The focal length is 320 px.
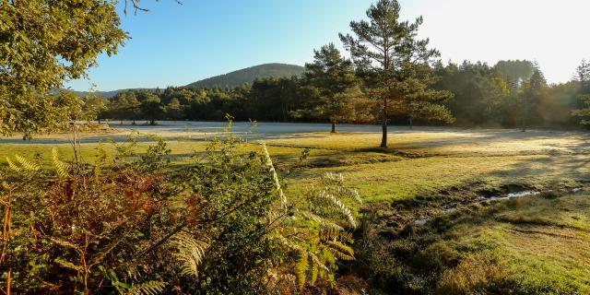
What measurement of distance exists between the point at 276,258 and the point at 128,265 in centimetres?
122

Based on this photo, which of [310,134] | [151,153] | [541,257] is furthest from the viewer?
[310,134]

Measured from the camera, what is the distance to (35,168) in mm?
2727

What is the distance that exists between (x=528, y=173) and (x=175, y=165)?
17.9m

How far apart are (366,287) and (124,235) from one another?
473 centimetres

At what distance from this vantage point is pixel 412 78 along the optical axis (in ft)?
85.7

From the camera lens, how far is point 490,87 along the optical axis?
7150cm

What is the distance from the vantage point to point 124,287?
205 centimetres

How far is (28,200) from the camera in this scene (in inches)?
105

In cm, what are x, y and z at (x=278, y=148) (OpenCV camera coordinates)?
(-137, 12, 2761)

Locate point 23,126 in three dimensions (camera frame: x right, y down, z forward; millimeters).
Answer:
(-6519, -498, 7801)

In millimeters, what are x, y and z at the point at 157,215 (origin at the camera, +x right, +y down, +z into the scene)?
(-1191, 586, 2809)

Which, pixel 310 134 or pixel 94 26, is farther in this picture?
pixel 310 134

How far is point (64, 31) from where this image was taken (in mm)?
6672

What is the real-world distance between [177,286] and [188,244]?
34 centimetres

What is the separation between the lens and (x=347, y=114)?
42.5 meters

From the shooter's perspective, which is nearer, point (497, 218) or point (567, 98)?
point (497, 218)

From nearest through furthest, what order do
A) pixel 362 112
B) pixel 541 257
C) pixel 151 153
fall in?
1. pixel 151 153
2. pixel 541 257
3. pixel 362 112

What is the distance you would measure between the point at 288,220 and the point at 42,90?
745cm

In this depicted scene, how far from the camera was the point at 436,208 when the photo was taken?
11.0 metres

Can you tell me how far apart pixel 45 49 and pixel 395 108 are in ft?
85.3

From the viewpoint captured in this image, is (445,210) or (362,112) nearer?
(445,210)

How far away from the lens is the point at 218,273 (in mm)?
2797
